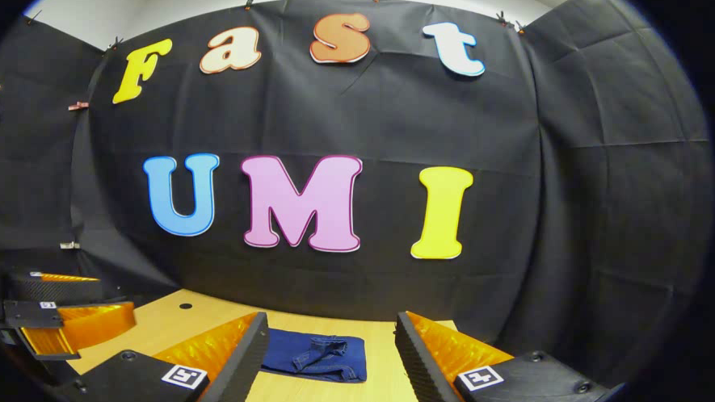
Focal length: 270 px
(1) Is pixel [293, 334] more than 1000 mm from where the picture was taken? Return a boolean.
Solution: false
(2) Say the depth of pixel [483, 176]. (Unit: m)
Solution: approximately 0.723 m
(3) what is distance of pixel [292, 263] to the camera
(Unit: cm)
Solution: approximately 76.0 cm
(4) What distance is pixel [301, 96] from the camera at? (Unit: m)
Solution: approximately 0.706 m
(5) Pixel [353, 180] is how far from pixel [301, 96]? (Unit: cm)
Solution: approximately 32.8 cm
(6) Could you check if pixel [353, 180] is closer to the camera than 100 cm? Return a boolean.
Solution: true
